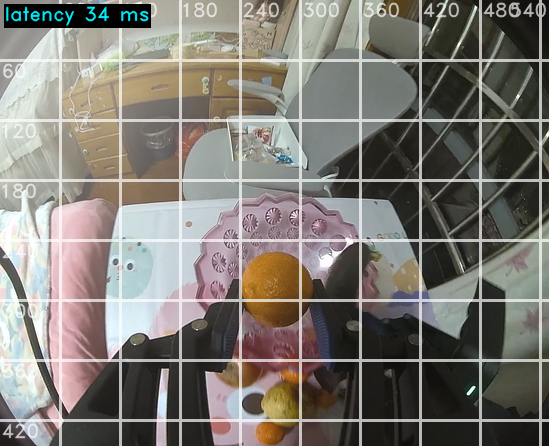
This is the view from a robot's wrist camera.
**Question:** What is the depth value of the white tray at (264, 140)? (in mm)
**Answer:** 782

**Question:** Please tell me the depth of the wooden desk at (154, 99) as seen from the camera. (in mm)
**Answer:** 734

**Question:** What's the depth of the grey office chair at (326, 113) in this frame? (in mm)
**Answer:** 576

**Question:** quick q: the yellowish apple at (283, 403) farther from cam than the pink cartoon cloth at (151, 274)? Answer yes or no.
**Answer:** no

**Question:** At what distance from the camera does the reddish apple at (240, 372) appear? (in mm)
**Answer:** 220

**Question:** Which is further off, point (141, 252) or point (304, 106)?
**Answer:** point (304, 106)

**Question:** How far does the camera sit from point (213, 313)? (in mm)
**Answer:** 90

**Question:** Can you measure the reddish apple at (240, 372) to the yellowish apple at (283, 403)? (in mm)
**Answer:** 71

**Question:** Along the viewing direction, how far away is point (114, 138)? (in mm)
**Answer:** 821

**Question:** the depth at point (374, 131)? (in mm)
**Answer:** 415

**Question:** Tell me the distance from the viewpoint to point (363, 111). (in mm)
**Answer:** 448

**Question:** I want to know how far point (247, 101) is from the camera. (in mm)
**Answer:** 875

